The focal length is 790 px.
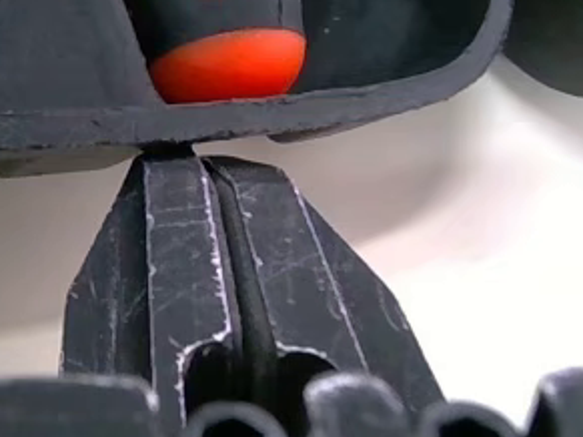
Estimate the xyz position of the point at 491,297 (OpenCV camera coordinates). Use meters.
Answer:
(0.034, 0.013, 0.150)

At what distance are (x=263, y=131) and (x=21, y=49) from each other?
1.17 inches

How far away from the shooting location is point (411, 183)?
0.494 ft

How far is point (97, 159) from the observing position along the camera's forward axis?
3.60 inches

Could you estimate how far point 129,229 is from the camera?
0.262 feet

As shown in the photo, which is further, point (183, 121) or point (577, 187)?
point (577, 187)

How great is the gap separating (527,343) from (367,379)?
0.327 ft

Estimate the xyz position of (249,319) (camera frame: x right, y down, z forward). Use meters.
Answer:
(-0.004, 0.008, 0.069)

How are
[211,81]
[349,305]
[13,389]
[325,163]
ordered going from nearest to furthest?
[13,389] → [349,305] → [211,81] → [325,163]

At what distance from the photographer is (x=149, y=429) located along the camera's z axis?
0.163 ft

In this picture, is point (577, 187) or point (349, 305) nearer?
point (349, 305)

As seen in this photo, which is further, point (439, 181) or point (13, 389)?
point (439, 181)

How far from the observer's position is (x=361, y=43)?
0.447ft

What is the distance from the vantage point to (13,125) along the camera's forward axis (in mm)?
74

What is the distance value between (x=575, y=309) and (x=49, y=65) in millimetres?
108

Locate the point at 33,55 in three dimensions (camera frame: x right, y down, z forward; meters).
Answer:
(-0.030, -0.019, 0.088)

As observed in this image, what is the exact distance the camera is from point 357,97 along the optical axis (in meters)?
0.10

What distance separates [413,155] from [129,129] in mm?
80

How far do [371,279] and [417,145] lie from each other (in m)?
0.08

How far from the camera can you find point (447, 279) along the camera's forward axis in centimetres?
14.8

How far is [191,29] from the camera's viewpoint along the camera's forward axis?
0.10 m

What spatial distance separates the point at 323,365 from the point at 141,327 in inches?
0.60

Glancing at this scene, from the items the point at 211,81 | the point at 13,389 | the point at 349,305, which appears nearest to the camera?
the point at 13,389
